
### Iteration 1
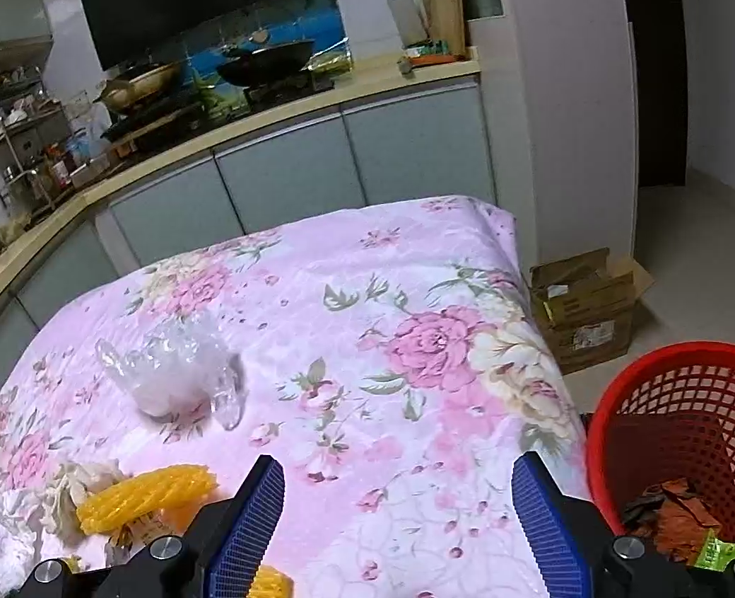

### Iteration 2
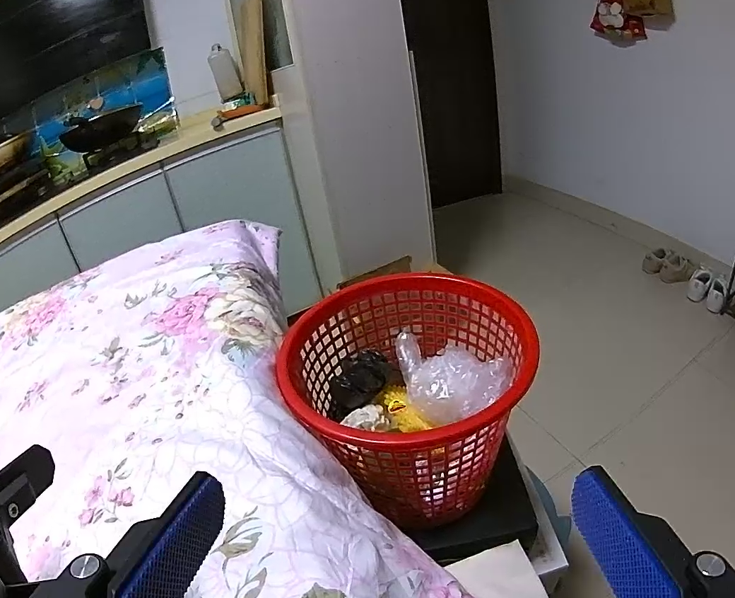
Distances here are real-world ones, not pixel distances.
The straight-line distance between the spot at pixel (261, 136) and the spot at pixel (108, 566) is 134 cm.
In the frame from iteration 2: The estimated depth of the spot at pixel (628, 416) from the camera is 98 cm.
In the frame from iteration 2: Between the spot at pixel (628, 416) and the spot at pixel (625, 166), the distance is 128 cm.
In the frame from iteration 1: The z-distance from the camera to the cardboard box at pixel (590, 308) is 98 cm.
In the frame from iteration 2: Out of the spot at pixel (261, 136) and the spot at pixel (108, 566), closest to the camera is the spot at pixel (108, 566).
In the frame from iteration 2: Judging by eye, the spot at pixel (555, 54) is 175 cm from the camera.
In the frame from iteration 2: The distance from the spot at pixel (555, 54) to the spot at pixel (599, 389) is 164 cm.
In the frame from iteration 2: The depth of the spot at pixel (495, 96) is 222 cm.
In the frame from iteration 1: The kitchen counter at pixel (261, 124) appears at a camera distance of 108 cm.
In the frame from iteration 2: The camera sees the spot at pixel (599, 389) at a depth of 108 cm.
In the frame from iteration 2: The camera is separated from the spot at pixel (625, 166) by 170 cm.
